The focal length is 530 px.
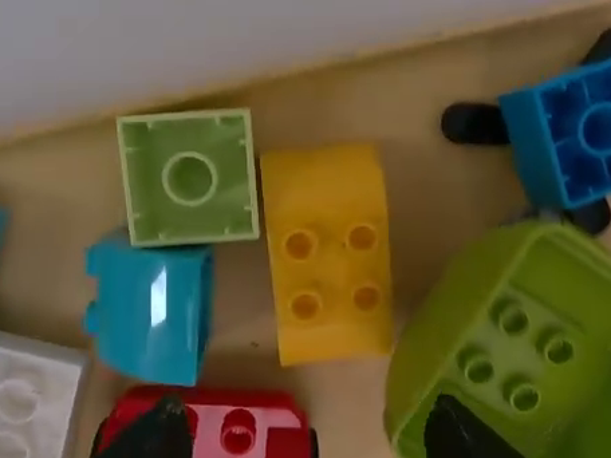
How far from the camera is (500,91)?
0.155 m

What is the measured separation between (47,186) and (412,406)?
117mm

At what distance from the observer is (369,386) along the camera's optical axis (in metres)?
0.167

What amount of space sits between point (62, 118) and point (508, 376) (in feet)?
0.459

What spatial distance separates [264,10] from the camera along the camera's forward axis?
0.484 feet

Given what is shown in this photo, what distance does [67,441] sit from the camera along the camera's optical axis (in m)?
0.153

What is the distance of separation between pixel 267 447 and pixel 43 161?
10.4 cm

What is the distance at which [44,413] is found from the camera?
0.150 metres

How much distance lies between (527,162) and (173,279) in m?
0.099

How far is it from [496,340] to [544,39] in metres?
0.089

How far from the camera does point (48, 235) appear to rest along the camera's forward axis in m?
0.153

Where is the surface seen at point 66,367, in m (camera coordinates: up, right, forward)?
(-0.040, -0.069, 0.148)

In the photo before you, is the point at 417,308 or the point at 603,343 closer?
the point at 603,343

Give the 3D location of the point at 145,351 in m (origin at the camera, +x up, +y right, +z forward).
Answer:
(-0.031, -0.041, 0.132)

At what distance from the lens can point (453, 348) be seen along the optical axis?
0.383 ft

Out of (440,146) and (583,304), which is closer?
(583,304)

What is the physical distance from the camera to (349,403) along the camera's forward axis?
0.167 meters

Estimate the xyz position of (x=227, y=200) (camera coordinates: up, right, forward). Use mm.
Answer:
(7, -20, 135)

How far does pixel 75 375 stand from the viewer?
149 mm

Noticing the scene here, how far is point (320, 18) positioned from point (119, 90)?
6.1 centimetres
